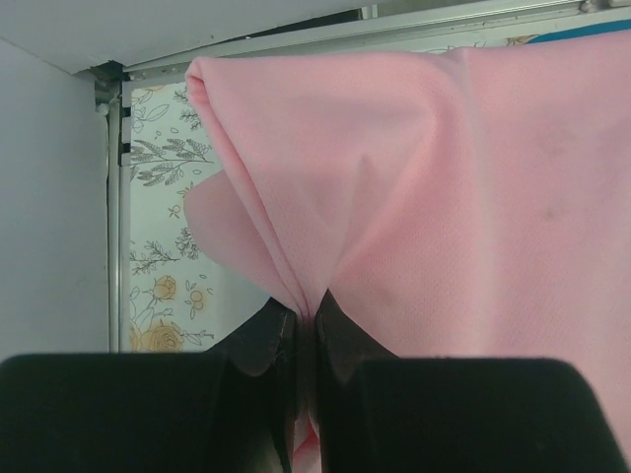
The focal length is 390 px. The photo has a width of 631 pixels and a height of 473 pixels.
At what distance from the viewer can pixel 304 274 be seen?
0.405 feet

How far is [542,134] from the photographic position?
0.199m

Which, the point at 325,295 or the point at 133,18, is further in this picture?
the point at 133,18

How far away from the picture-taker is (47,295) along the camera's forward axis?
0.275 metres

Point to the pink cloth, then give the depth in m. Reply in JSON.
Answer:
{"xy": [444, 187], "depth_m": 0.186}

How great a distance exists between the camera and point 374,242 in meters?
0.173

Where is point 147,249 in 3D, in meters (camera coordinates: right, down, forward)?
(-0.117, 0.007, 0.282)

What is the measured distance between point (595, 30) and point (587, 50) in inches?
2.18

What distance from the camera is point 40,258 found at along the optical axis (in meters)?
0.271

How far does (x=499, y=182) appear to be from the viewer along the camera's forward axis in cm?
19.6

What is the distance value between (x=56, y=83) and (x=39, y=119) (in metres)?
0.037

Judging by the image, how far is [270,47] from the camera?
27.4 centimetres

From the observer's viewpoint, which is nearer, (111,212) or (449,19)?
(449,19)

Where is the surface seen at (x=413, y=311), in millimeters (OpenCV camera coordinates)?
(50, 34, 182)

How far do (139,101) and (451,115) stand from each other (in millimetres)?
228

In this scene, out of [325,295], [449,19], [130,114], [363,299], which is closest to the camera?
[325,295]

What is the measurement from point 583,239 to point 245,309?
0.652 feet

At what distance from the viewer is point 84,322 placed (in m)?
0.303
